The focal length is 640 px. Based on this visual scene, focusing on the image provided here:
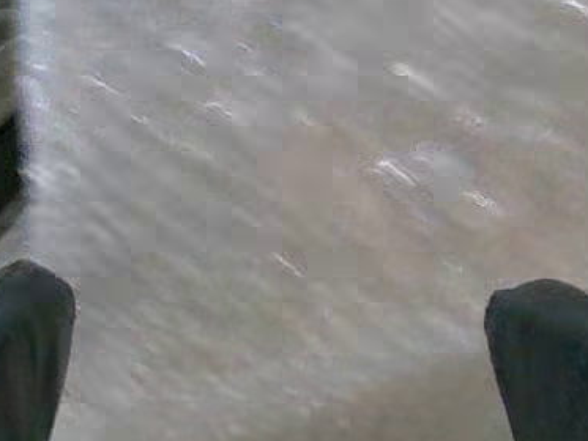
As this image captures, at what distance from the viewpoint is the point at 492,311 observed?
0.345 ft

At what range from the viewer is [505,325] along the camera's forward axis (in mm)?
96

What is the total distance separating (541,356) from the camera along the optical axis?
0.274 ft

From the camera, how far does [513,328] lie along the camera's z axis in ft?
0.304

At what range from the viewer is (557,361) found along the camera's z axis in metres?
0.079

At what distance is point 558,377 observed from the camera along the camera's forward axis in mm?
79
